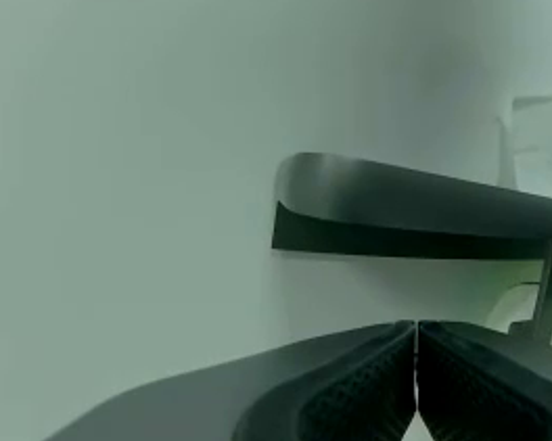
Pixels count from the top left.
estimated depth of the spot at pixel 293,32 = 17.4 centimeters
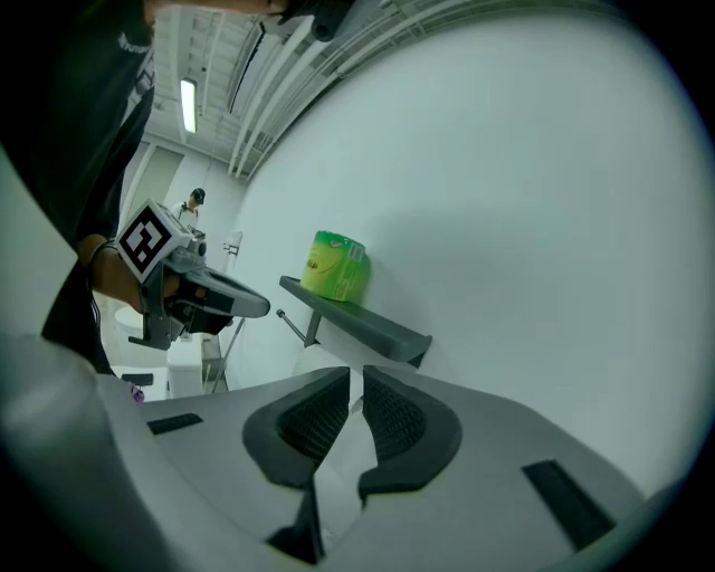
estimated depth of the spot at pixel 440,306 = 20.7 centimeters
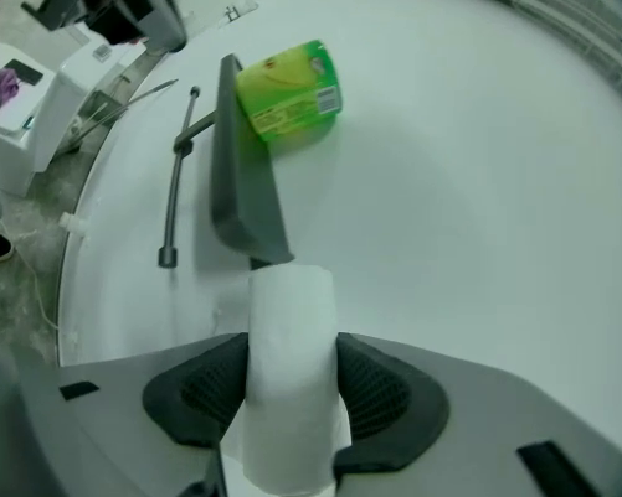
estimated depth of the spot at pixel 242,362 = 8.3 centimeters
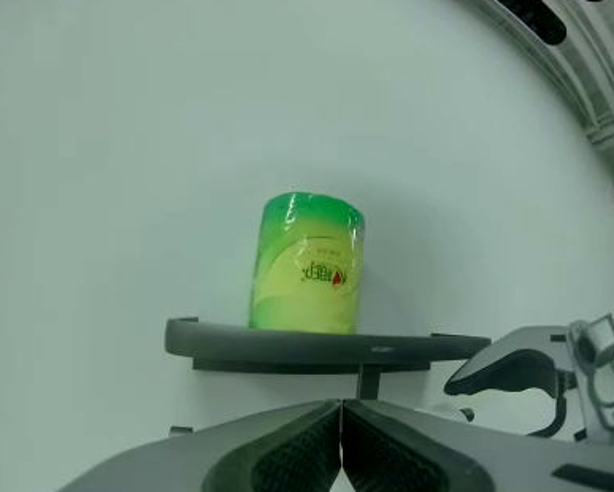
estimated depth of the spot at pixel 551,234 = 42.9 centimeters
